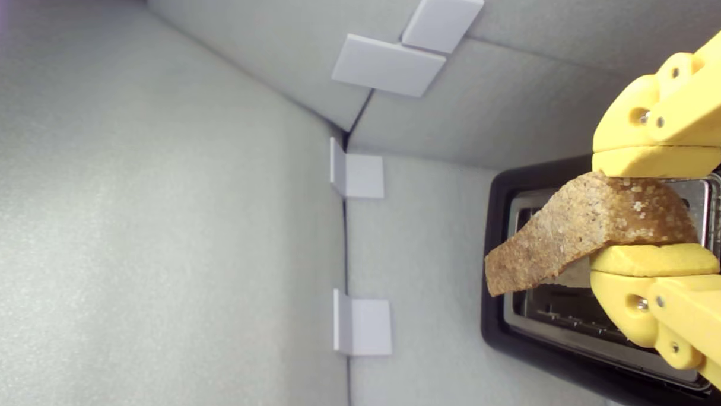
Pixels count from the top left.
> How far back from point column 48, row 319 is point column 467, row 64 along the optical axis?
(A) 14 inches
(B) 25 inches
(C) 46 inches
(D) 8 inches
(D) 8 inches
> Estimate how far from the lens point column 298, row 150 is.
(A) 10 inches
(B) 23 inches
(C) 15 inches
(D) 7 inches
(B) 23 inches
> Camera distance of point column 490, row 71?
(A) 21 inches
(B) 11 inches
(A) 21 inches
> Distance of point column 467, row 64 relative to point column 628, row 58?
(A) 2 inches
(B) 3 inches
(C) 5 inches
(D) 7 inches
(D) 7 inches
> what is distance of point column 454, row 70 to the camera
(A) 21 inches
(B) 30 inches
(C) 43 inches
(A) 21 inches
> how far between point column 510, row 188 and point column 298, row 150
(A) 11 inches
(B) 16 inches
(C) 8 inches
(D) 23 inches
(A) 11 inches
